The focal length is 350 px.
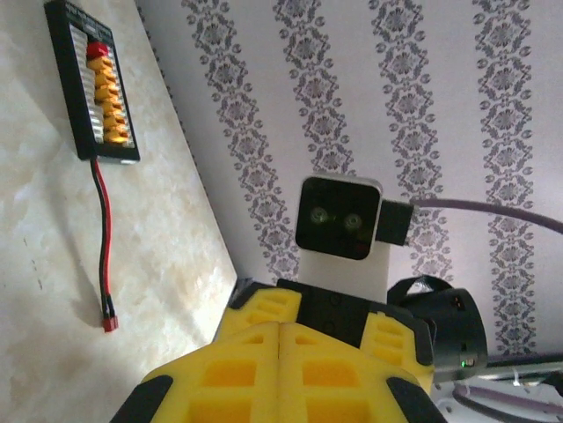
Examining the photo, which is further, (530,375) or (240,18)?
(530,375)

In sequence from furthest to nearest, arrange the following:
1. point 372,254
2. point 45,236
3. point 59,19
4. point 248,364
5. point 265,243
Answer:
point 265,243 → point 59,19 → point 45,236 → point 372,254 → point 248,364

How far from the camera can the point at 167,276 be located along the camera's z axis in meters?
0.403

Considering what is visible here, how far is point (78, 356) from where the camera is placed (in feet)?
0.861

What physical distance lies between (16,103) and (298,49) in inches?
15.36

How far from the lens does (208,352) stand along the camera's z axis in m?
0.069

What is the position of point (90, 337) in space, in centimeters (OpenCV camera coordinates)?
(-15.0, 10.0, 27.7)

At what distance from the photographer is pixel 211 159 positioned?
606 mm

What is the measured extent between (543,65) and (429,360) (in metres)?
0.555

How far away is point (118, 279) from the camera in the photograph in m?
0.323

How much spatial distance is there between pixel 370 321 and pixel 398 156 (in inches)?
18.34

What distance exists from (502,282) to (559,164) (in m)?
0.224

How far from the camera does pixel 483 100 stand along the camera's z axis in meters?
0.516

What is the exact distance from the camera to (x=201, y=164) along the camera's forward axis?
0.611 m

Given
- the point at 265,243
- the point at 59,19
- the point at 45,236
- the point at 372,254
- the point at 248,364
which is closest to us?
the point at 248,364

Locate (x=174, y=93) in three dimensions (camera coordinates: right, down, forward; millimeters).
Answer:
(-167, -199, 570)

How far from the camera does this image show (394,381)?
0.198 feet

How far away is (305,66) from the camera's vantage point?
1.744ft

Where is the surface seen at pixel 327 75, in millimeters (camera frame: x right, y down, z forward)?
(80, -214, 532)

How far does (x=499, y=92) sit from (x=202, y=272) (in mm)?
509

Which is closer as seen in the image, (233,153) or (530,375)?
(233,153)

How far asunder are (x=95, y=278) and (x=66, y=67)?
0.610ft

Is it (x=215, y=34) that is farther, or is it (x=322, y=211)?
(x=215, y=34)
